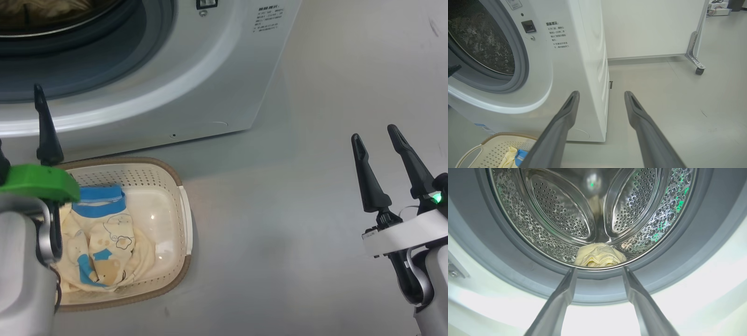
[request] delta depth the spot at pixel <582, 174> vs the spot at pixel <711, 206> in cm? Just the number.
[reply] 25.1
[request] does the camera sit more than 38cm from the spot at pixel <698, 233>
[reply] Nope.
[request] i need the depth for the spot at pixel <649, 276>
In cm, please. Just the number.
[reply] 20.3
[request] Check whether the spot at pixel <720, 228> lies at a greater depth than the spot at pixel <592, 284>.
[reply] Nope.
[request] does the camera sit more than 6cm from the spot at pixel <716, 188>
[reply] Yep.
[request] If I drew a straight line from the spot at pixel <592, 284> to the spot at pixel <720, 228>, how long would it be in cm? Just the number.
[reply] 20.1
